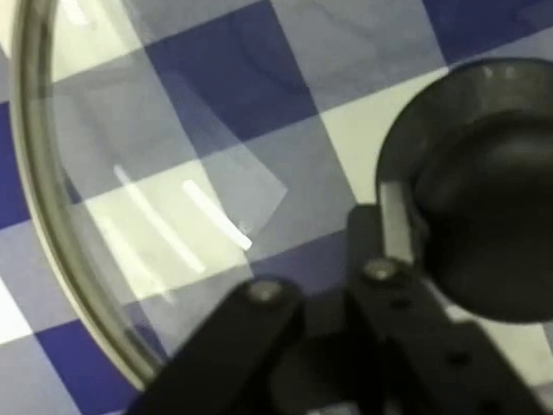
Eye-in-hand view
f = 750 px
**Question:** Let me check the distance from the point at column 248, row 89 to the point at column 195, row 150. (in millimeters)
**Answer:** I'd say 28 mm.

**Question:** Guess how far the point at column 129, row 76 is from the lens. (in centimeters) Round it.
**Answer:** 24 cm.

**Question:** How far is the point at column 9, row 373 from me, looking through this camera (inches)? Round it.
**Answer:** Roughly 12 in from the viewpoint.

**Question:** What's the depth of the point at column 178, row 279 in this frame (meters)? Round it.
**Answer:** Approximately 0.27 m.

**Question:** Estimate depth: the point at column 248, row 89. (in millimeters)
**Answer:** About 238 mm from the camera.

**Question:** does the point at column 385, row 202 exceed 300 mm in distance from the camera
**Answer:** no

